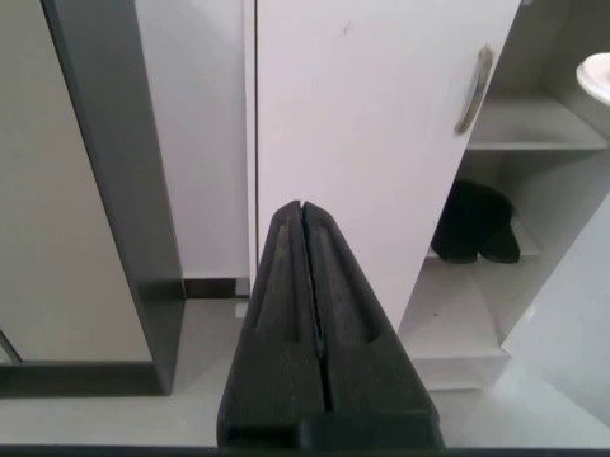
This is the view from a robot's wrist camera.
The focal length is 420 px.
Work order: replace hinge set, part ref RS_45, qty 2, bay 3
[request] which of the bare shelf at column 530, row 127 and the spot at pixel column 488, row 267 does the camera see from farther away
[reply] the spot at pixel column 488, row 267
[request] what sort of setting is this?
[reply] It's indoors, with a pale floor.
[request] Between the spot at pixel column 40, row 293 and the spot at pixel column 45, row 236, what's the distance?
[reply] 11.8 centimeters
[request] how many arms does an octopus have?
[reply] eight arms
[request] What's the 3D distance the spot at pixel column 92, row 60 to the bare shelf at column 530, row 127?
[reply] 52.1 centimeters
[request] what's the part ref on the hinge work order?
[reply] The part ref is RS_45.
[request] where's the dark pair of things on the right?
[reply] on a cabinet shelf
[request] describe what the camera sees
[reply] A black gripper points at a white cabinet with its door open, showing shelves with a dark, shoe-like pair on one of them.
